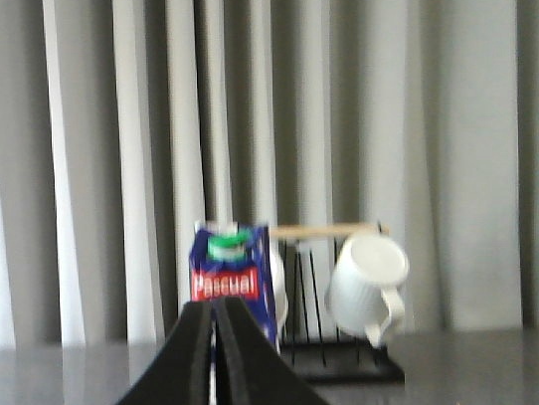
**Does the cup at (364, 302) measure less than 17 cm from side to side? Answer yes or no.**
yes

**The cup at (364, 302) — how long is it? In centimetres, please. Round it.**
12 cm.

